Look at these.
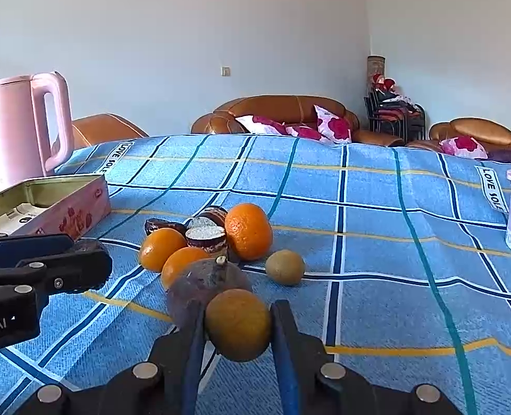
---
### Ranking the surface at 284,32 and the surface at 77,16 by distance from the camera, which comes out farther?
the surface at 284,32

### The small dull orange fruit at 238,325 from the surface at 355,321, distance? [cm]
11.3 centimeters

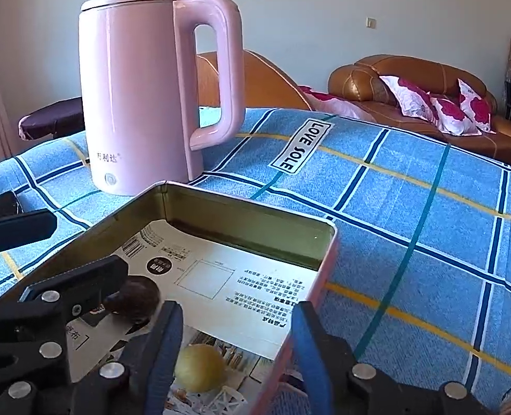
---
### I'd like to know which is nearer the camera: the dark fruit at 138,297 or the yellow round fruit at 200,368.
the yellow round fruit

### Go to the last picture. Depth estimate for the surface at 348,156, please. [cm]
33.4 centimeters

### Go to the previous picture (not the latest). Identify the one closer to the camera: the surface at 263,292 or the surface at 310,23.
the surface at 263,292

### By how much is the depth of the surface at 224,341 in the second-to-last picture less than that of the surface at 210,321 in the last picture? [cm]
8.7 centimeters

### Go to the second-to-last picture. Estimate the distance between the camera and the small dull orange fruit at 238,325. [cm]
10.1 centimeters

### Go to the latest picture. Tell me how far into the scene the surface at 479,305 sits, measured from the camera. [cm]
19.1 centimeters

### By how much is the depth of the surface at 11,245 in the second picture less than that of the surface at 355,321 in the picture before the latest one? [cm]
4.8 centimeters

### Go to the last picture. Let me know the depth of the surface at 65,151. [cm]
37.1 centimeters

